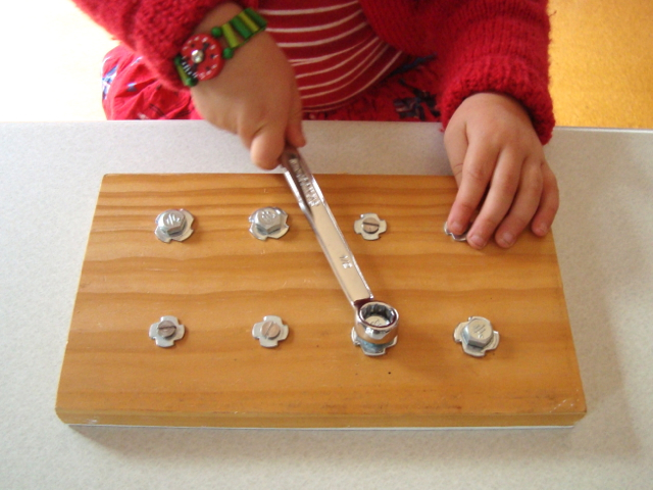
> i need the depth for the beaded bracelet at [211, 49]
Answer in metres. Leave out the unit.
0.428
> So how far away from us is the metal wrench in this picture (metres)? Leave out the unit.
0.412
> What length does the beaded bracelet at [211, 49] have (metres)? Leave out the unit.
0.056
